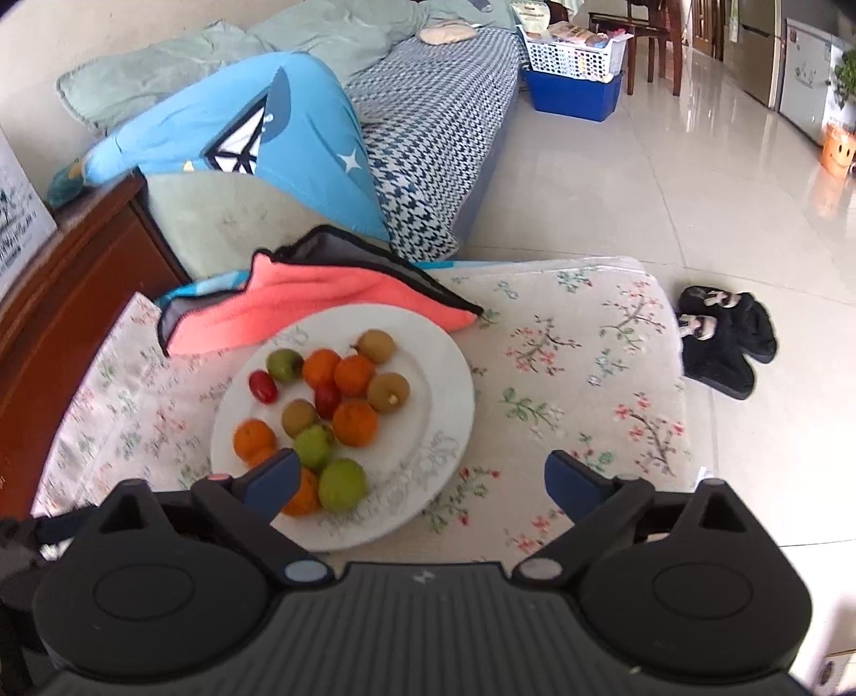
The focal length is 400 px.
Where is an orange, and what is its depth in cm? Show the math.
Position in the image: (354, 419)
Edges: (355, 401), (355, 446)
Apparent size = 446 − 401 = 45 px
True size ≈ 2.9 cm
Depth = focal length × true size / apparent size = 400 × 2.9 / 45 = 25.8 cm
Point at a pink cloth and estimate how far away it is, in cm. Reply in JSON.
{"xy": [283, 293], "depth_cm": 35.2}
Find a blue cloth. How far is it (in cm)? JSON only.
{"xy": [274, 116], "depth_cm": 29.4}
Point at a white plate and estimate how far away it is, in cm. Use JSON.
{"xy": [414, 453], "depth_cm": 25.1}
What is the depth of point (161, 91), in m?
0.52
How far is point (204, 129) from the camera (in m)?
0.31
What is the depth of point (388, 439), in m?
0.26
